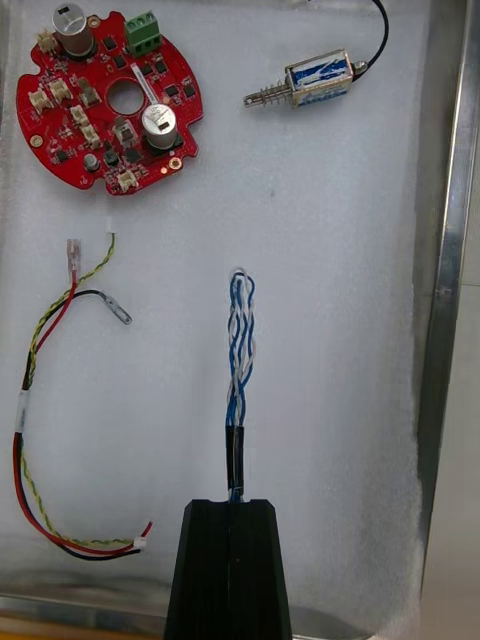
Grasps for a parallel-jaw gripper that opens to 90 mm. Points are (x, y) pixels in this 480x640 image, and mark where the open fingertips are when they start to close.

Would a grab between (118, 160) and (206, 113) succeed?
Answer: Yes

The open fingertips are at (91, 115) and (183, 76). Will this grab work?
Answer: No

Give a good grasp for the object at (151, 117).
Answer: [[122, 137], [198, 129]]

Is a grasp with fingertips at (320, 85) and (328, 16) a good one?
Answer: No

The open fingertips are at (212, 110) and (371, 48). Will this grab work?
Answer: Yes

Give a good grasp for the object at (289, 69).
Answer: [[285, 55], [305, 126]]

